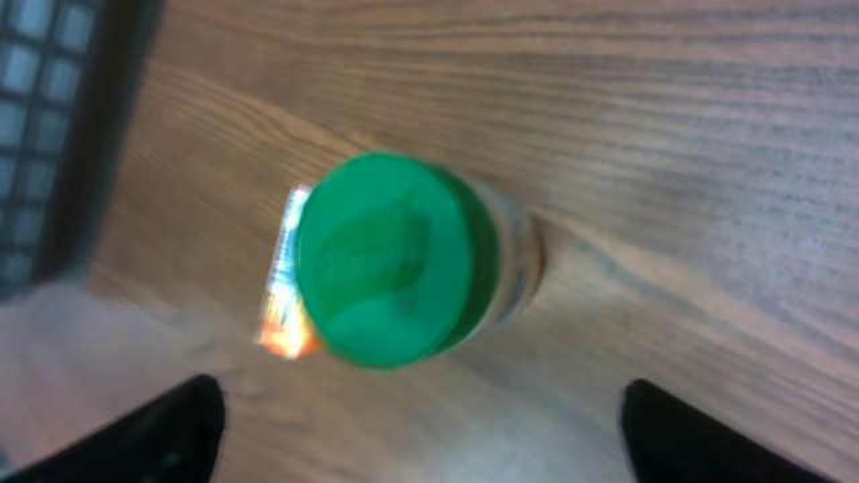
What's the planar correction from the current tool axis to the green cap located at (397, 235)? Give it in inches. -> Left by 0.3 in; up by 0.8 in.
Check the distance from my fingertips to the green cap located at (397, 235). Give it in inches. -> 1.9 in.
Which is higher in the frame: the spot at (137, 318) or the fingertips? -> The spot at (137, 318).
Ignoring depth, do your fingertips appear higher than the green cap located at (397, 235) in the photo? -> No.
